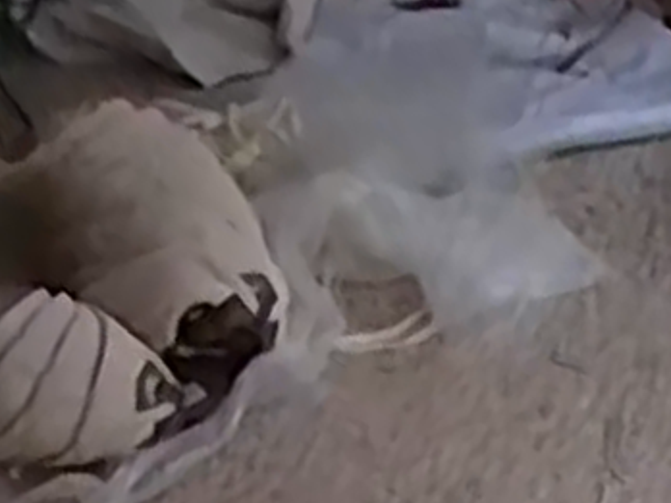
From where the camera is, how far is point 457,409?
1.207 m

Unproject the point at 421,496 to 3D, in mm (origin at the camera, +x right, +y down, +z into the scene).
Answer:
(66, 188, 1138)

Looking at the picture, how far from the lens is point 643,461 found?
3.789 ft

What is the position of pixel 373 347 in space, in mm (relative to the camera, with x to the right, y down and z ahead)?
(32, 82, 1265)

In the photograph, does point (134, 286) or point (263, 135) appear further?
point (263, 135)

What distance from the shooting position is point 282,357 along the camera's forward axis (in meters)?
1.225

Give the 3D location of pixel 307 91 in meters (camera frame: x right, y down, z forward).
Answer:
(-0.028, -0.164, 1.544)

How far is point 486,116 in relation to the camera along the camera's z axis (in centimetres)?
153.1

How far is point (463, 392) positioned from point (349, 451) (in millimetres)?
110

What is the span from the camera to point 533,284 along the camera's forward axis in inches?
51.54

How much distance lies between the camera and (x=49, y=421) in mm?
1106

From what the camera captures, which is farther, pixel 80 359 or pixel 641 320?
pixel 641 320

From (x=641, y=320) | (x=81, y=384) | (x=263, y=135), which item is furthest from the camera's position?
(x=263, y=135)

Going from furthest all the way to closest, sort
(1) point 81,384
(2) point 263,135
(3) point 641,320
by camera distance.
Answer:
(2) point 263,135, (3) point 641,320, (1) point 81,384

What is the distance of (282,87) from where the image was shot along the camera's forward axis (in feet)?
5.069

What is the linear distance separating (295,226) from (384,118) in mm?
252

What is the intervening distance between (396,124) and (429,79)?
8.9 centimetres

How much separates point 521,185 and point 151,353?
1.502 feet

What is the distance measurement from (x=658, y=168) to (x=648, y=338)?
0.269 meters

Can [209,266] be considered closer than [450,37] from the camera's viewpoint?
Yes

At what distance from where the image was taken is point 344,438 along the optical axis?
1.200m

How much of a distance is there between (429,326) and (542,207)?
8.23 inches

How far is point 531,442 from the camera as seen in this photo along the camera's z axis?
1.177m
